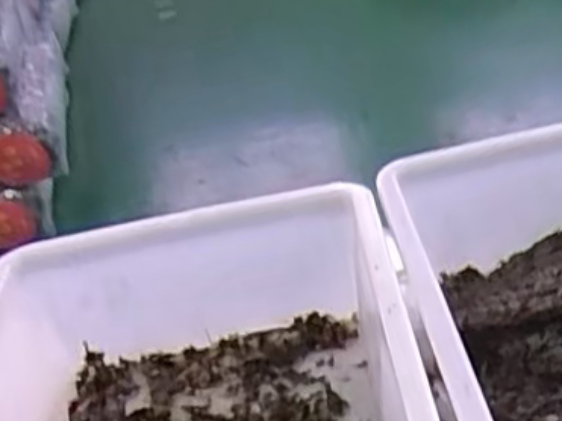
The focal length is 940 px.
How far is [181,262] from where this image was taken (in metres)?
0.748

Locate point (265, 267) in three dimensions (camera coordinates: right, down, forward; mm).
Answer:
(-11, 45, 751)

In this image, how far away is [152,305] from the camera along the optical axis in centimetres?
75.9

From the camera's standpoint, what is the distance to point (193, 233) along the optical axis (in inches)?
29.24

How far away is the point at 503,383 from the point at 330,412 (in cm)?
13.9

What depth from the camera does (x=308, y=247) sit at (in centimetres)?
74.2

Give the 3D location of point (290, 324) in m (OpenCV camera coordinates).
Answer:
(0.008, 0.092, 0.760)

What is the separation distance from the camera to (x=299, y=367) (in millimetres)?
717

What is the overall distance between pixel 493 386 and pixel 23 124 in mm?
1940

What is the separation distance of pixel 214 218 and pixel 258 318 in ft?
0.288

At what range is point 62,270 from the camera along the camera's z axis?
2.453 ft

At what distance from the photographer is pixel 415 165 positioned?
75.3 cm

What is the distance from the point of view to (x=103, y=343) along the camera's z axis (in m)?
0.767

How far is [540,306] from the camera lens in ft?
2.002

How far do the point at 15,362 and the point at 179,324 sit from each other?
0.410 feet

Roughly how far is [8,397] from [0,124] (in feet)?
5.798

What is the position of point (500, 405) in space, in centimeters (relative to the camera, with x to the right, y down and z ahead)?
(13.4, 11.9, 55.7)
